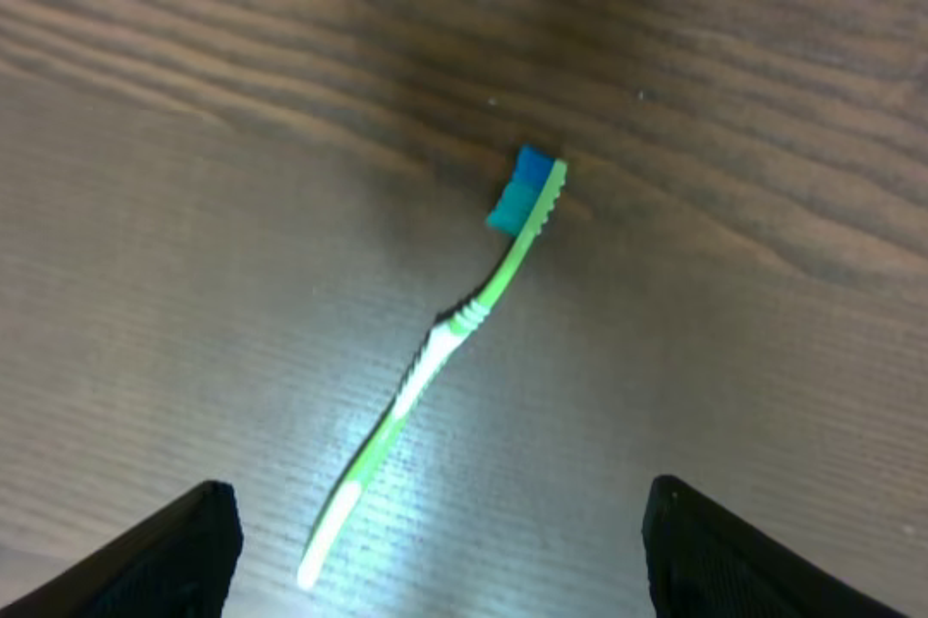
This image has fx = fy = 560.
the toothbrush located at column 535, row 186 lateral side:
right
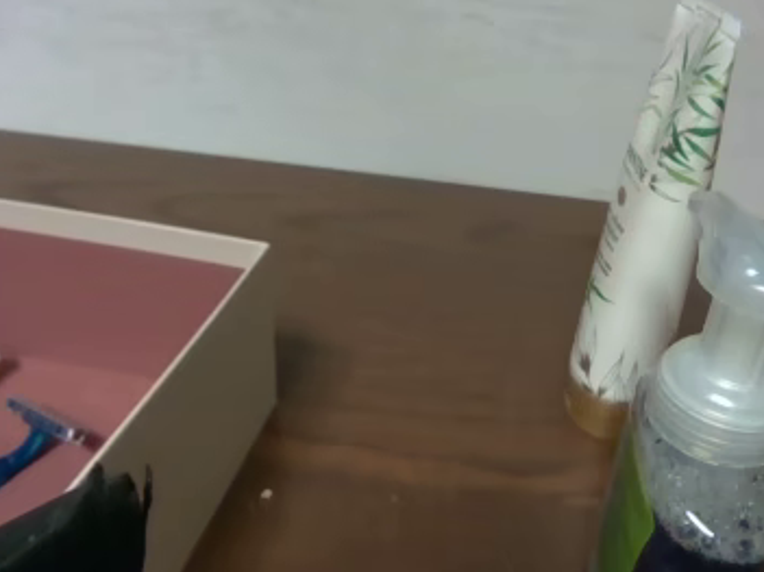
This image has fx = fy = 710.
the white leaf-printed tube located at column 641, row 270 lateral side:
right
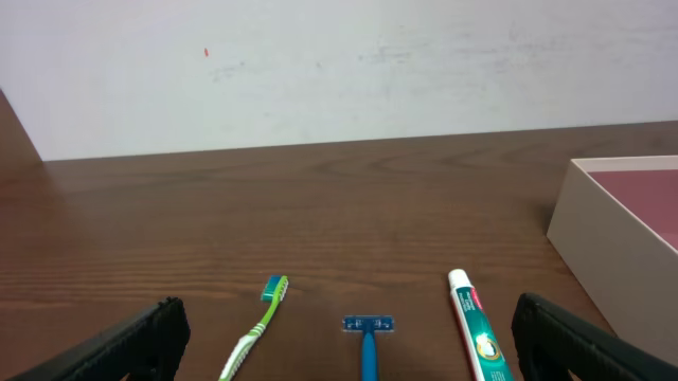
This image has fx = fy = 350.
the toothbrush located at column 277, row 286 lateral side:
left
